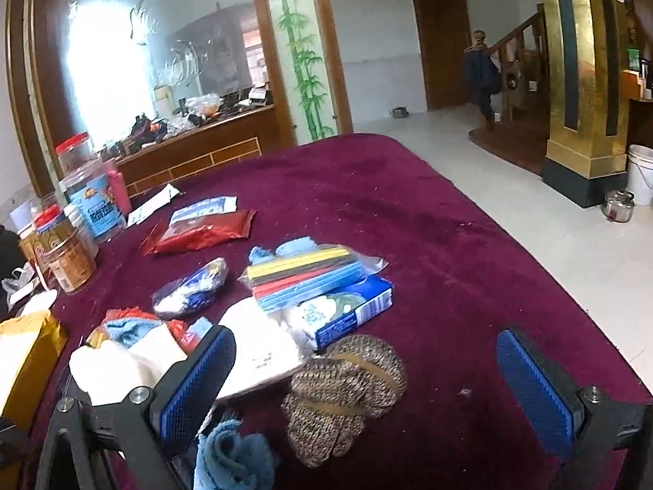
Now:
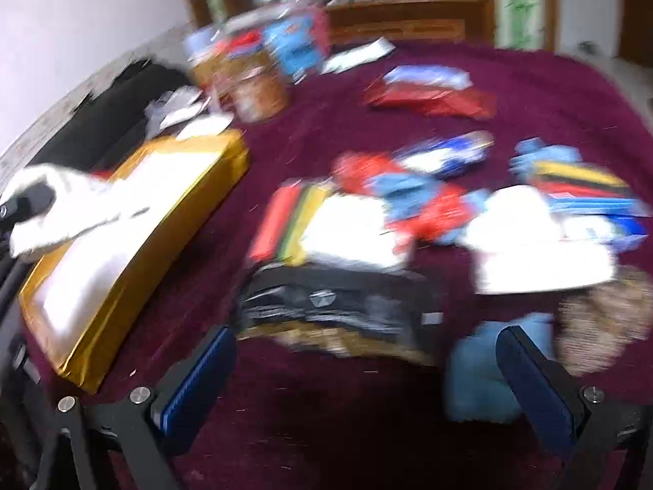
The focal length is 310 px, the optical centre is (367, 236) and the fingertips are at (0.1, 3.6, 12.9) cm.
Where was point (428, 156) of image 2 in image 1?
[174, 295]
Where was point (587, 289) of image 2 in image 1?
[288, 380]
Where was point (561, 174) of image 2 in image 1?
[269, 272]
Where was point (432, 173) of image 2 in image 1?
[181, 310]
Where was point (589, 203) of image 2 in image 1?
[300, 289]
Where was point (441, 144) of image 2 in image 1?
[185, 281]
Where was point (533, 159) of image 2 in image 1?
[251, 267]
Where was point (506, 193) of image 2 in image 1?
[232, 309]
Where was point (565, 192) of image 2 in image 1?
[272, 289]
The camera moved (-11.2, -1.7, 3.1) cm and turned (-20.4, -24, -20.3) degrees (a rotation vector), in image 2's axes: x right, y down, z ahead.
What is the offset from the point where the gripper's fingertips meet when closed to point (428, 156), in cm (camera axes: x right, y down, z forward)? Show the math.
Match in image 1: (174, 295)
Lens distortion: too large to triangulate
Estimated depth: about 26.1 cm
Right of the camera: about 5.4 cm
Down from the camera: about -7.0 cm
From the fingertips = (right, down, depth) - fingertips = (5.4, -7.0, 26.1) - (0.1, 3.6, 12.9) = (5.3, -10.6, 13.2) cm
Between the fingers? no
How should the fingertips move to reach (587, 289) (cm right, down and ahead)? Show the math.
Match in image 1: (288, 380)
Lens distortion: too large to triangulate
Estimated depth: about 13.8 cm
Right of the camera: about 12.3 cm
Down from the camera: about 2.9 cm
From the fingertips = (right, down, depth) - fingertips = (12.3, 2.9, 13.8) - (0.1, 3.6, 12.9) = (12.2, -0.7, 0.9) cm
Between the fingers? no
